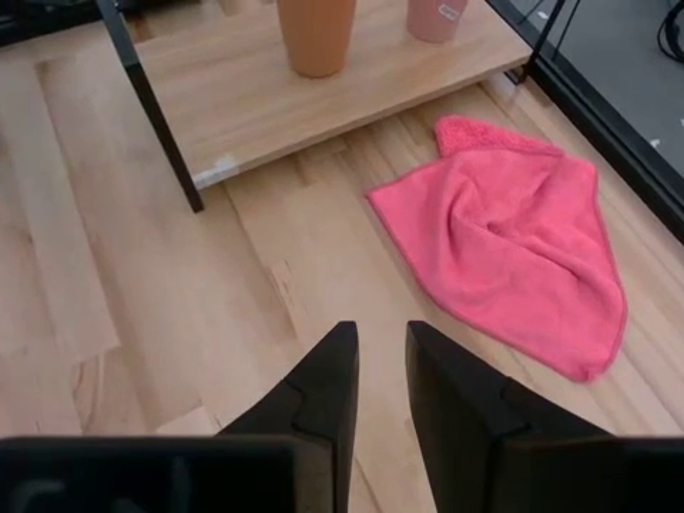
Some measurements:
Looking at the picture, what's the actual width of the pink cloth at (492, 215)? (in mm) ~235 millimeters
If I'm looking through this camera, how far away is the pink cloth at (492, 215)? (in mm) ~445 millimeters
